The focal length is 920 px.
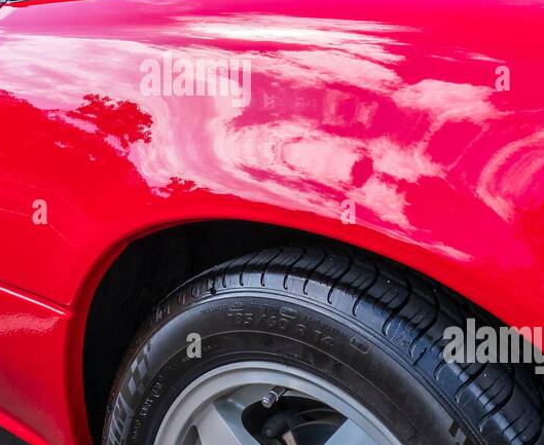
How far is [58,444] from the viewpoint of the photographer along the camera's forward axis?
1.68 metres

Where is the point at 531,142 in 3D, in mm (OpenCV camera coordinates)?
(282, -89, 1024)

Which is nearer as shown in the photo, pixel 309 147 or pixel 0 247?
pixel 309 147

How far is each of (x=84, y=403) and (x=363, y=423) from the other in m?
0.59

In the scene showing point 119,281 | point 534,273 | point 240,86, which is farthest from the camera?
point 119,281

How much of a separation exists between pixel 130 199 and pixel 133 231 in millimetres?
50

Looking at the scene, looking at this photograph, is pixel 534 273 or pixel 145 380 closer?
pixel 534 273

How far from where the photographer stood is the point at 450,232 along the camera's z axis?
1072 millimetres

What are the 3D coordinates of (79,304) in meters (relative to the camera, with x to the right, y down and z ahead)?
(-0.32, 0.13, 1.51)

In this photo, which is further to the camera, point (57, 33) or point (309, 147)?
point (57, 33)

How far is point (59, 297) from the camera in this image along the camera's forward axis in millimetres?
1522

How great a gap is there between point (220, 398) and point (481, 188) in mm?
551

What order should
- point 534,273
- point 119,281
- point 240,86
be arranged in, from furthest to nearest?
point 119,281, point 240,86, point 534,273

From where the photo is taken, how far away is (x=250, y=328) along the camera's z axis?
4.17 ft

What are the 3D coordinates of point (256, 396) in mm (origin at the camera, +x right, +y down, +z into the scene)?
(-25, 253, 1385)

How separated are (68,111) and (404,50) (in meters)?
0.59

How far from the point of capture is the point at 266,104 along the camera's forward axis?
123 centimetres

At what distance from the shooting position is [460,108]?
42.3 inches

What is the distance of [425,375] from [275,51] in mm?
463

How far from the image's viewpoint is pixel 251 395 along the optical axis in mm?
1389

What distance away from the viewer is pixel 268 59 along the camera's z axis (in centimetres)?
125

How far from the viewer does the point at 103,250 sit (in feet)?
4.66
